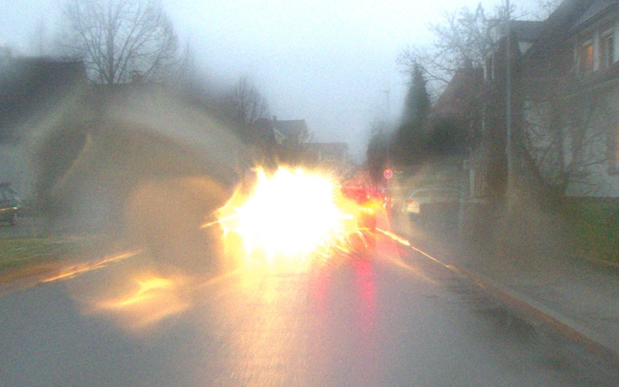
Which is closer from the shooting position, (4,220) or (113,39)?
(4,220)

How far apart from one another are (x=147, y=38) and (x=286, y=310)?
2321cm

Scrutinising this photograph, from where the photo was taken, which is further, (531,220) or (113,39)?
(113,39)

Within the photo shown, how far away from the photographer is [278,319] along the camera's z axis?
368 inches

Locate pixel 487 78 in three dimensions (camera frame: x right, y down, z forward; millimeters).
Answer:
(5395, -3318, 23444)

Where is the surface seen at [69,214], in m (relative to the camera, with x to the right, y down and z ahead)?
(-12.96, 1.08, 43.05)

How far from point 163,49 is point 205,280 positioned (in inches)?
748

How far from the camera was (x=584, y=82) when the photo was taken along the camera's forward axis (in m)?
22.2

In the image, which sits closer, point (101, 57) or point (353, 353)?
point (353, 353)

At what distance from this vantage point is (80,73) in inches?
1188

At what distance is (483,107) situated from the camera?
75.0 feet

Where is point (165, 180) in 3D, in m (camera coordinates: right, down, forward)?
(-13.46, -1.15, 74.00)

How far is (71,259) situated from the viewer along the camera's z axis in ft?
54.0

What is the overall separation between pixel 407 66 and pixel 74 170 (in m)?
23.0

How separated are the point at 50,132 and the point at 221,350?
39942 millimetres

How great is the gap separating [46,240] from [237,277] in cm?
809

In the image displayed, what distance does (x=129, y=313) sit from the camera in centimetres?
993

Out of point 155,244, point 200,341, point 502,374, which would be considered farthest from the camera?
point 155,244

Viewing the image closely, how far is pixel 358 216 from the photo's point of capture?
2006 cm

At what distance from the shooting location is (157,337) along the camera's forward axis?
8276 millimetres

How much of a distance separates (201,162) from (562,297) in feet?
184

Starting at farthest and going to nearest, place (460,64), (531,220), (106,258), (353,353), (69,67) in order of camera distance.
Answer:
(69,67) → (531,220) → (460,64) → (106,258) → (353,353)

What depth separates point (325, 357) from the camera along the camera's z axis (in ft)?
24.1
